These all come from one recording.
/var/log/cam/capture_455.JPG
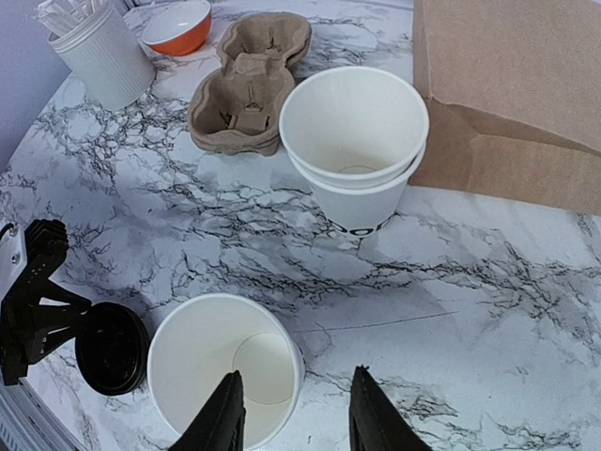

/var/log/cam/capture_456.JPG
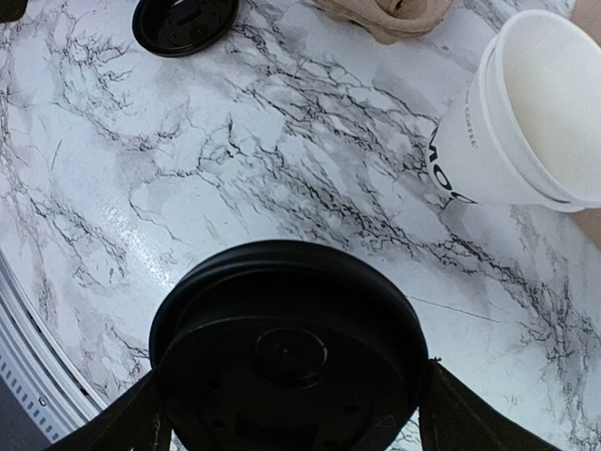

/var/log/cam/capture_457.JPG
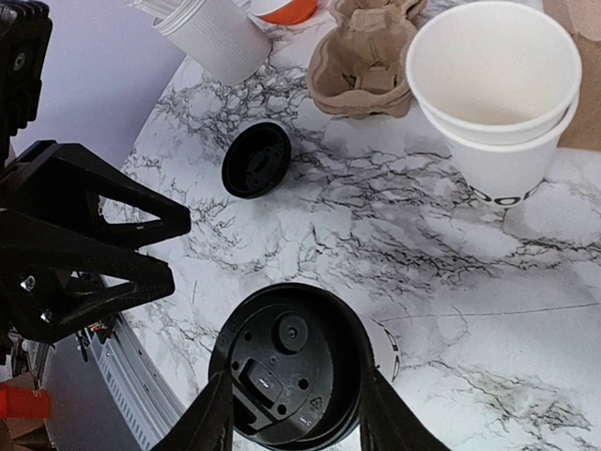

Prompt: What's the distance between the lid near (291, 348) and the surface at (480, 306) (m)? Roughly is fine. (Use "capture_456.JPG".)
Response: 0.20 m

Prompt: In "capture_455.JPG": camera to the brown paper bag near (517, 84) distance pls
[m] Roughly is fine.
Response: 0.19 m

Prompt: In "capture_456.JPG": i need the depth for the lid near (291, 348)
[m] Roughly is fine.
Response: 0.07 m

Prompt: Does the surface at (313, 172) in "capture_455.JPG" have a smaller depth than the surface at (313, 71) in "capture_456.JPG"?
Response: yes

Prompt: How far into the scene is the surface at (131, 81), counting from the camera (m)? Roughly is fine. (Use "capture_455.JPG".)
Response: 0.40 m

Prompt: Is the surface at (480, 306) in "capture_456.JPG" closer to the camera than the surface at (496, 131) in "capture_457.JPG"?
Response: no

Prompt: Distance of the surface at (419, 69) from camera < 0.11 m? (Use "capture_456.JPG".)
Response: no

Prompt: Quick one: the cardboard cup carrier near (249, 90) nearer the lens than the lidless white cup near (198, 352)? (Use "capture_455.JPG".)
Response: no

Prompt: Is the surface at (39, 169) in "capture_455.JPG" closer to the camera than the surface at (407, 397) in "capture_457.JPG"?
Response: no

